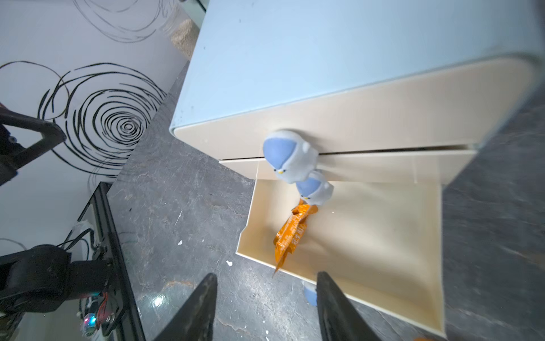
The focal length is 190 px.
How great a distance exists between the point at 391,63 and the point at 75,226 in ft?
2.622

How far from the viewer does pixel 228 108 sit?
10.4cm

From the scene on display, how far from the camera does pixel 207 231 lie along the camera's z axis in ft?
1.005

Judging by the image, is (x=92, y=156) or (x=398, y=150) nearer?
(x=398, y=150)

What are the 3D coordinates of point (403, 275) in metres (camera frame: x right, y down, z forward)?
(0.122, 0.088, 0.170)

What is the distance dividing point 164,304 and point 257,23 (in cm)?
37.7

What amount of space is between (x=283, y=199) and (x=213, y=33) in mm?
181

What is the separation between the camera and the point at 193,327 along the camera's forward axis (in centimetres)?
6.5

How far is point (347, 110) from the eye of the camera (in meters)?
0.081

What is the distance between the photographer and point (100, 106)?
0.519 meters

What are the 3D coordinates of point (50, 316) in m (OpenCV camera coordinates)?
(-0.561, 0.354, 0.492)

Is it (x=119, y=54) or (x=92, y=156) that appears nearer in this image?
(x=119, y=54)

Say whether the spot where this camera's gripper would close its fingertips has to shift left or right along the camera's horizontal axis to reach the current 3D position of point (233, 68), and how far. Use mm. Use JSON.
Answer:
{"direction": "left", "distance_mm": 20}

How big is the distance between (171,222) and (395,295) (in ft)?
1.154

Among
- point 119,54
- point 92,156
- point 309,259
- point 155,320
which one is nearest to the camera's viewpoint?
point 309,259

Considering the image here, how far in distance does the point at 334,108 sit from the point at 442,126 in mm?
45

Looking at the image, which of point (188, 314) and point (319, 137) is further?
point (319, 137)

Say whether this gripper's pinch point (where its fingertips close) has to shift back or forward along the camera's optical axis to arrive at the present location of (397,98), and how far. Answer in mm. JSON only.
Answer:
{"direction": "back", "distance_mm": 24}

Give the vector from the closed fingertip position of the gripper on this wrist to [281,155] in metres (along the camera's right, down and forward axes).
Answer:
(0.007, -0.057, 0.003)

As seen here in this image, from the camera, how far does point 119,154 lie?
0.596 meters

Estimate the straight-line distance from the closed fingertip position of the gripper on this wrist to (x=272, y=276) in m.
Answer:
0.152

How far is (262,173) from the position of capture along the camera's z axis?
0.188 meters

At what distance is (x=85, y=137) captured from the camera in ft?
1.730

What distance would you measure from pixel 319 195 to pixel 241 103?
0.087 meters

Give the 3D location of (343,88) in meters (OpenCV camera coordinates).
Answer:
(0.029, -0.029, 0.072)

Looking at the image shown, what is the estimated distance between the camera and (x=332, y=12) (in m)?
0.085

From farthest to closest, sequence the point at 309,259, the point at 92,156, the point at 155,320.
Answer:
the point at 92,156, the point at 155,320, the point at 309,259
